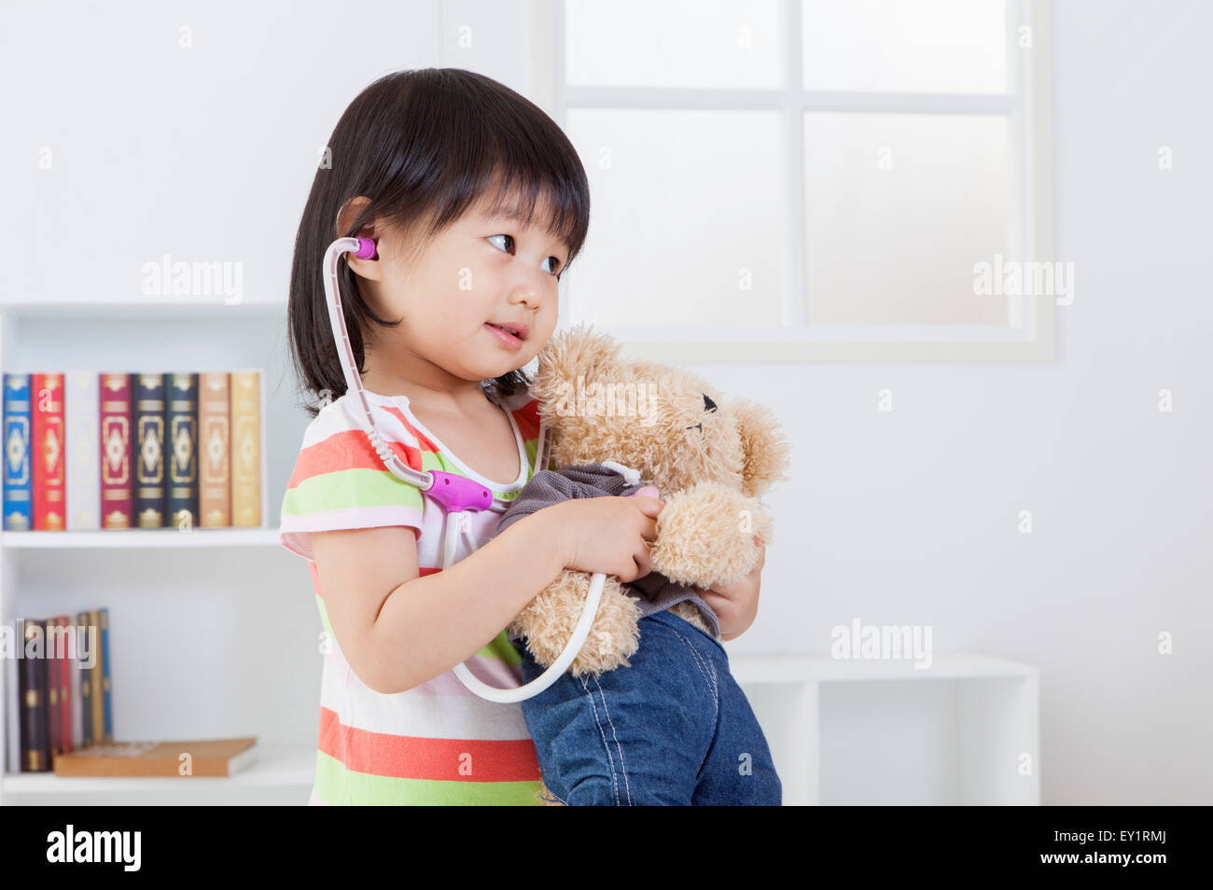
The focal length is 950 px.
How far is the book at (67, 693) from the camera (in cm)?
152.5
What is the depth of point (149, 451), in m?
1.52
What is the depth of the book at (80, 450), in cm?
150.9
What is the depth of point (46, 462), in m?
1.51
